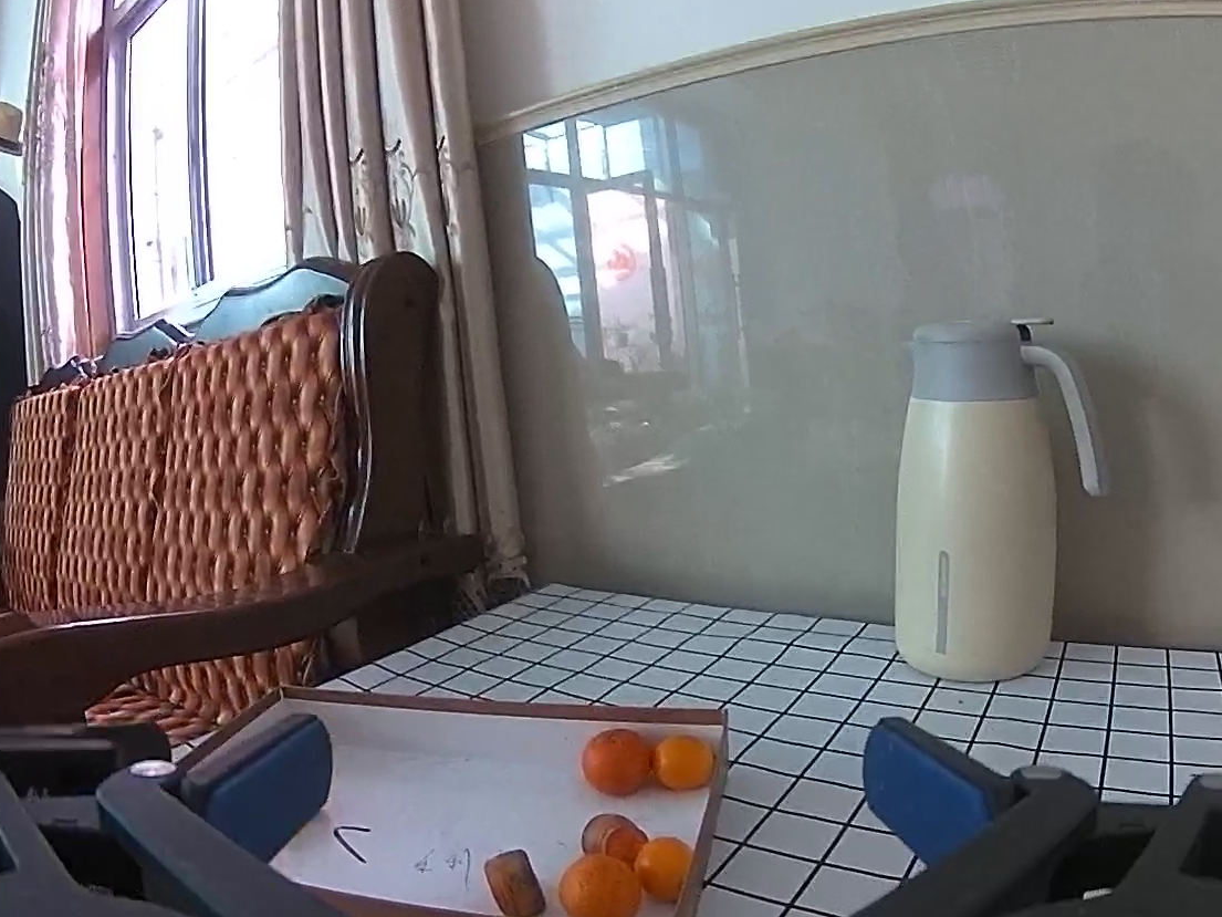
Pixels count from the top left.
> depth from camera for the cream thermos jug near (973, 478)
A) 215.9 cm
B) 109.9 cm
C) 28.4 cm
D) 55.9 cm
D
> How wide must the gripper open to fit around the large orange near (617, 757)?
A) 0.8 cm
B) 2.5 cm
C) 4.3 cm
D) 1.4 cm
C
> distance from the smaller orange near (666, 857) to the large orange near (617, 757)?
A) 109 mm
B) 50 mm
A
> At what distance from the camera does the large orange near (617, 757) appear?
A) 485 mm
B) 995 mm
A
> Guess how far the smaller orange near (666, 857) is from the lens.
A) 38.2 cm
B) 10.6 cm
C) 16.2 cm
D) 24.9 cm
A
